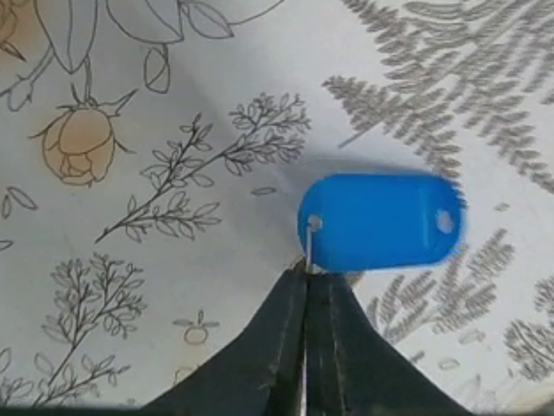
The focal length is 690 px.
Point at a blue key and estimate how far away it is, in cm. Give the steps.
Position in the image: (374, 220)
Edge pixels: (298, 223), (462, 223)
Span in the image = 462 - 298 = 164 px
Physical span ~ 4.1 cm
Distance = focal length * physical span / span in the image = 690 * 4.1 / 164 = 17.2 cm
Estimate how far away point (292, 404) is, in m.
0.082
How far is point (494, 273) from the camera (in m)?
0.186
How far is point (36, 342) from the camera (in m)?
0.175
